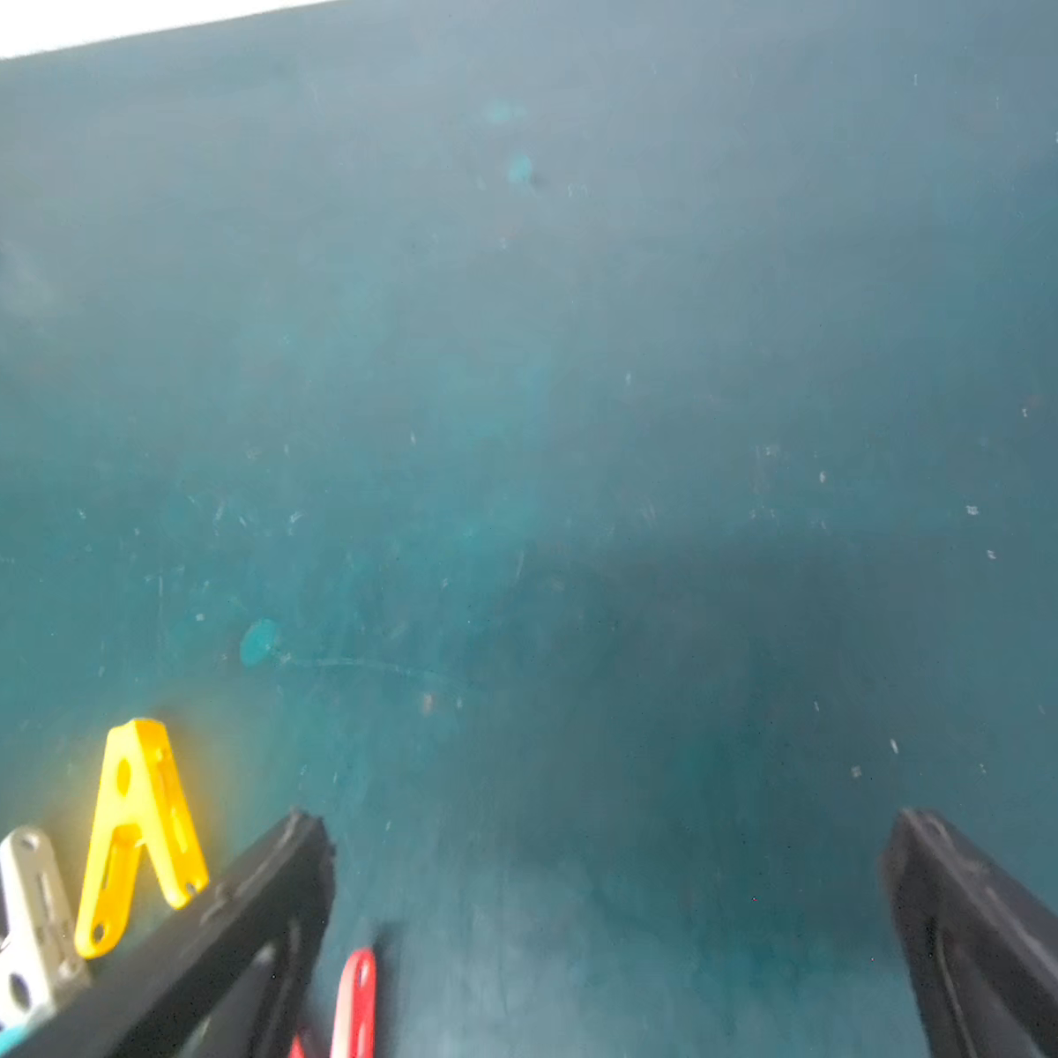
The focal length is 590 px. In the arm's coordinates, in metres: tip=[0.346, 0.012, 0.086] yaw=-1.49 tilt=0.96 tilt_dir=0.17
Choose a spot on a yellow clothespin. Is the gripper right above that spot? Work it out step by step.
Yellow clothespin: pixel (141, 817)
Spot straight below the gripper: (639, 864)
Error right in the image ≈ -0.144 m
Error up in the image ≈ 0.010 m
Image right, in the arm's axes = (cos(yaw), sin(yaw)) = (cos(-1.49), sin(-1.49)) = (0.081, -0.997)
Image up, in the arm's axes = (-sin(yaw), cos(yaw)) = (0.997, 0.081)
Move = error right * image right + error up * image up = -0.144 * (0.081, -0.997) + 0.010 * (0.997, 0.081) = (-0.002, 0.144) m
Goal = tip + move = (0.346, 0.012) + (-0.002, 0.144) = (0.344, 0.156) m
Distance to move = sqrt((-0.002)^2 + 0.144^2) = 0.144 m
Lined up (within 0.02 m)? 0.144 >= 0.02, so no
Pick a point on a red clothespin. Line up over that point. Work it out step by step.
Red clothespin: pixel (353, 1023)
Spot straight below the gripper: (639, 864)
Error right in the image ≈ -0.075 m
Error up in the image ≈ -0.034 m
Image right, in the arm's axes = (cos(yaw), sin(yaw)) = (cos(-1.49), sin(-1.49)) = (0.081, -0.997)
Image up, in the arm's axes = (-sin(yaw), cos(yaw)) = (0.997, 0.081)
Move = error right * image right + error up * image up = -0.075 * (0.081, -0.997) + (-0.034) * (0.997, 0.081) = (-0.040, 0.072) m
Goal = tip + move = (0.346, 0.012) + (-0.040, 0.072) = (0.306, 0.084) m
Distance to move = sqrt((-0.040)^2 + 0.072^2) = 0.082 m
Lined up already (within 0.02 m)? 0.082 >= 0.02, so no
